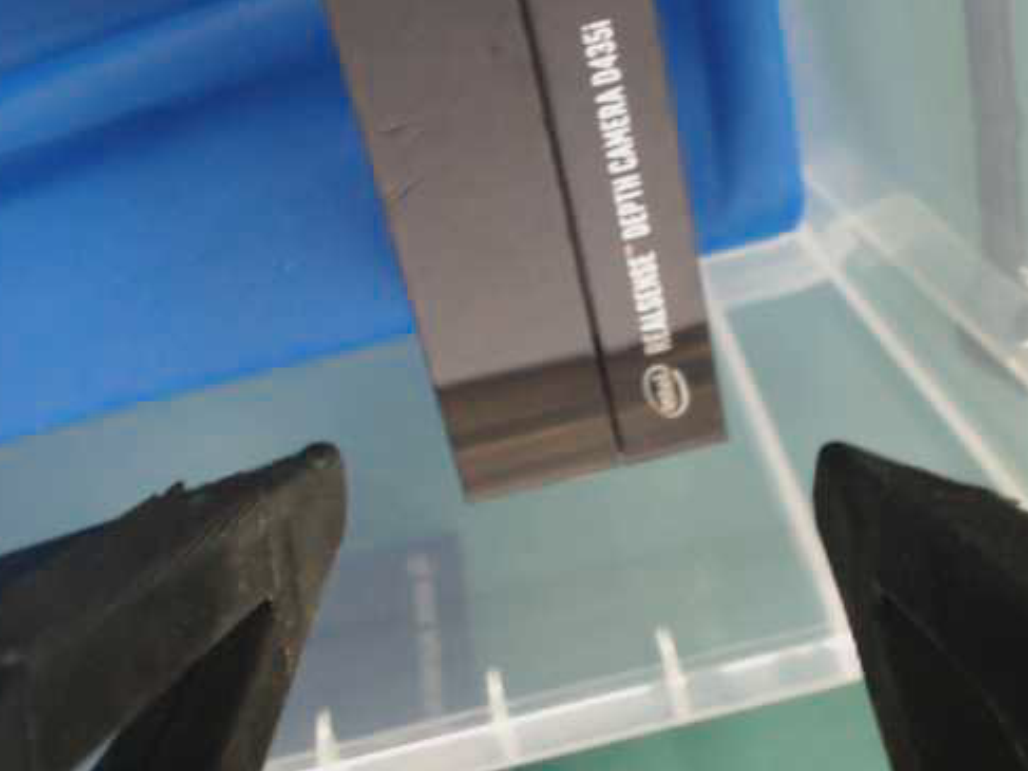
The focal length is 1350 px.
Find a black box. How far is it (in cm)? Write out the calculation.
Location: (537, 182)
Edges: (384, 216), (675, 146)
Size in pixels = √((675 − 384)² + (216 − 146)²) = 299 px
Physical size ≈ 5.1 cm
Distance from the camera = focal length × physical size / size in pixels = 1350 × 5.1 / 299 = 23.0 cm
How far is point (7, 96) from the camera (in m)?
0.298
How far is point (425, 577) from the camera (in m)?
0.261
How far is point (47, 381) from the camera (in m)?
0.328
